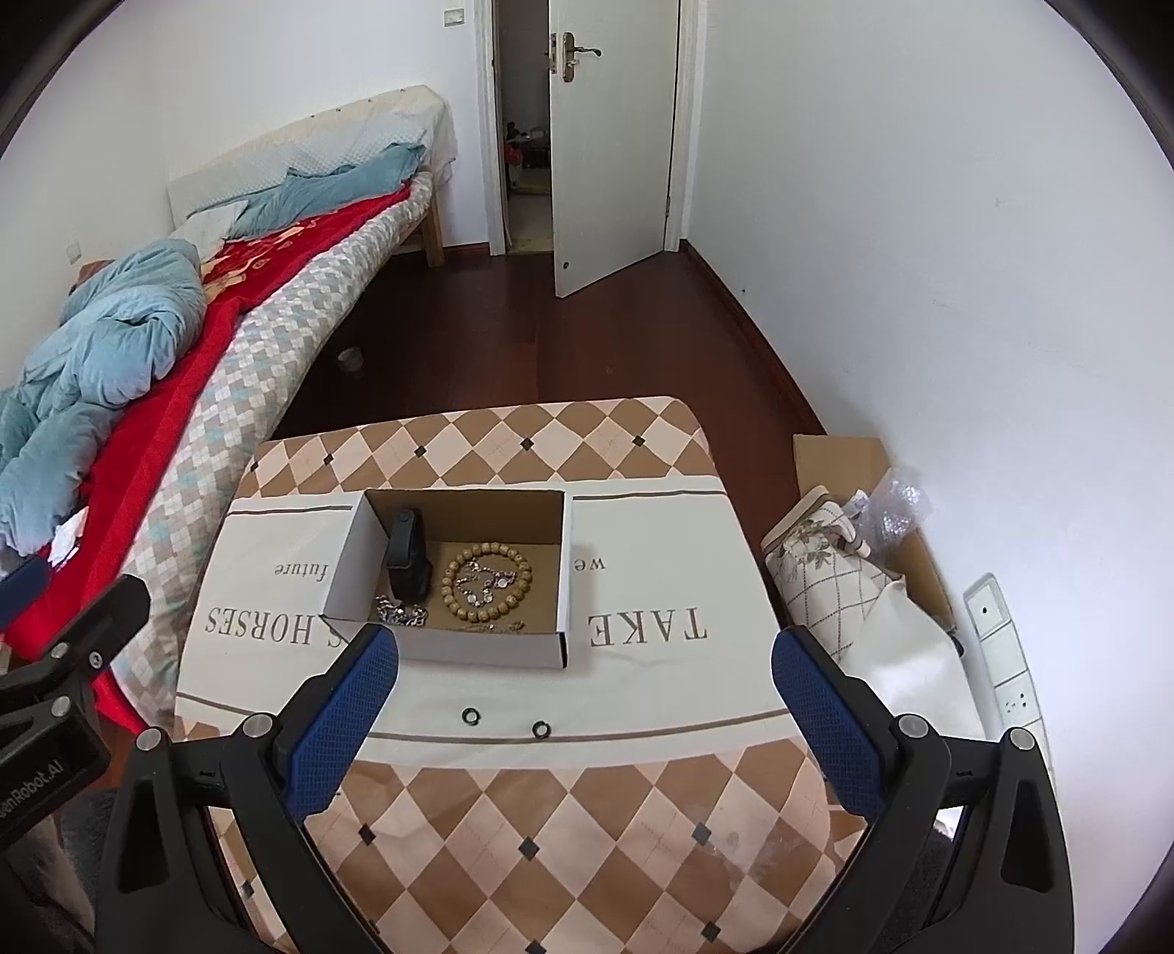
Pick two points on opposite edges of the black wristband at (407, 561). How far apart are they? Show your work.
Physical size ≈ 7.8 cm
Endpoints: (397, 511), (416, 604)
Size in pixels = sqrt((416 - 397)^2 + (604 - 511)^2) = 95 px
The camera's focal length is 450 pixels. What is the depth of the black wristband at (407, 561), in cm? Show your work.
Depth = focal length * physical size / size in pixels = 450 * 7.8 / 95 = 36.9 cm
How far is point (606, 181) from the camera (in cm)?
143.5
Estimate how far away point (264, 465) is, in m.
0.466
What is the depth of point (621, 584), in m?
0.378
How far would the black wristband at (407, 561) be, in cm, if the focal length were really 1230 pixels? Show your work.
Depth = focal length * physical size / size in pixels = 1230 * 7.8 / 95 = 101.0 cm
